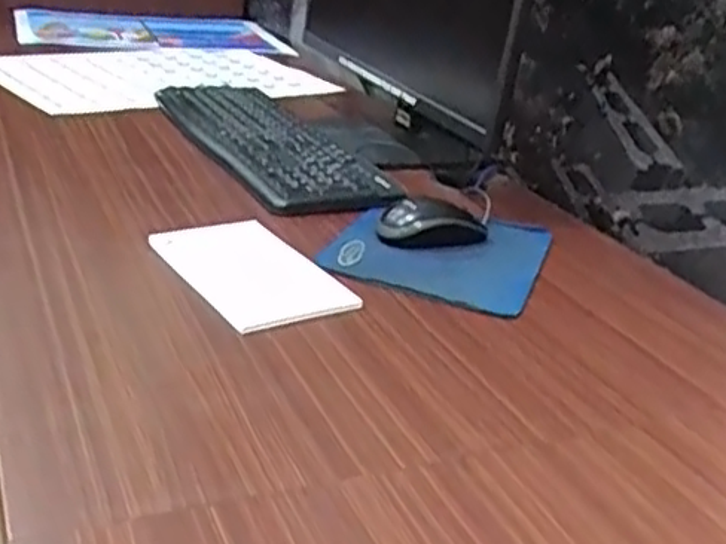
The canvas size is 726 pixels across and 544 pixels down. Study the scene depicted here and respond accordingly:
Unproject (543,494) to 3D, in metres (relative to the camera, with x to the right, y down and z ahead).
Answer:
(0.102, 0.125, 0.490)

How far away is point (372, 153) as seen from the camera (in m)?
1.066

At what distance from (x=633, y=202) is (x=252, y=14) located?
1328 mm

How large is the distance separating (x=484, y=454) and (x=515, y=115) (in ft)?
2.016

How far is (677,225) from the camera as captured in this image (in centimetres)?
85.4

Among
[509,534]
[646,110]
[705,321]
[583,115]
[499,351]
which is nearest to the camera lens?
[509,534]

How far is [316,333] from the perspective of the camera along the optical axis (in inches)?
25.66

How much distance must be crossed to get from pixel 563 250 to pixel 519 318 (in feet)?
0.589

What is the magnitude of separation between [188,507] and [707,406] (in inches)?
15.34

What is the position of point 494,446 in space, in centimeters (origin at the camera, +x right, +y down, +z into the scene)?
(8.0, 10.6, 52.7)

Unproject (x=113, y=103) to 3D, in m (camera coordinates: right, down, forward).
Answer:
(-0.353, -0.240, 1.213)

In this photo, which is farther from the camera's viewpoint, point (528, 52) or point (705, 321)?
point (528, 52)

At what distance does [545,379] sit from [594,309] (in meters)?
0.158

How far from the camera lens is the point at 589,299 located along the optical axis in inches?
29.49

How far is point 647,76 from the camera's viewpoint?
34.17 inches

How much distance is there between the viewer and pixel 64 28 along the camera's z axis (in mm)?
1468

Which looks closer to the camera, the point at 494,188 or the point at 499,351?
the point at 499,351

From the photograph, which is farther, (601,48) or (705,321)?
(601,48)

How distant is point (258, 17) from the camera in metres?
1.999

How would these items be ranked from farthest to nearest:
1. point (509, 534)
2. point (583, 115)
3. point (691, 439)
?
point (583, 115) > point (691, 439) > point (509, 534)

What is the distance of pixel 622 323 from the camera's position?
0.719m

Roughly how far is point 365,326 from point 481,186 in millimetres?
377

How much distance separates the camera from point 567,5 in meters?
0.970
